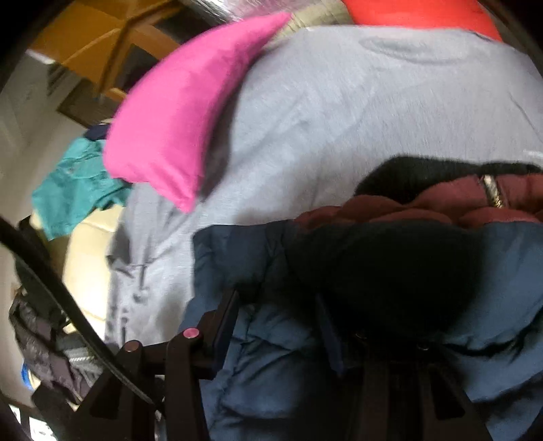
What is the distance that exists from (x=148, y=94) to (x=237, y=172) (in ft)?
0.710

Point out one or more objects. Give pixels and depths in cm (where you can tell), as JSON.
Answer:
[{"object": "maroon quilted garment", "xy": [441, 204]}, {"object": "navy puffer jacket", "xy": [258, 374], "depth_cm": 10.5}]

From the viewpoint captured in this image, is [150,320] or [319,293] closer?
[319,293]

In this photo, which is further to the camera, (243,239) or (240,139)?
(240,139)

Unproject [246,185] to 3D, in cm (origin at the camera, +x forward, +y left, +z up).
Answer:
(23.8, 3.3, 6.2)

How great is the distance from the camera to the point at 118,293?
0.404 m

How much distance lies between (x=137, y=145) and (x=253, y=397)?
1.095ft

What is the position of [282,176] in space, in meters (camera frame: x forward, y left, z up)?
(0.211, -0.008, 0.064)

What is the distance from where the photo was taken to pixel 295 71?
0.218m

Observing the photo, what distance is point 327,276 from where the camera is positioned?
3.66 inches

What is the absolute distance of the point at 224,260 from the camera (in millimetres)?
152

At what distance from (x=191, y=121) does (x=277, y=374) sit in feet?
0.980

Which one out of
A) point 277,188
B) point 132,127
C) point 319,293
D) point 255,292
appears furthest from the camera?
point 132,127

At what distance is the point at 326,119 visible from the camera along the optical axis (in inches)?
8.04

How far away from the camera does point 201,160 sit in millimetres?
272

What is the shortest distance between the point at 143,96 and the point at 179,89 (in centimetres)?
10.3

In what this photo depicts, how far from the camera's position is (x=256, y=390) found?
101mm

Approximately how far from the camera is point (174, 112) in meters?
0.222
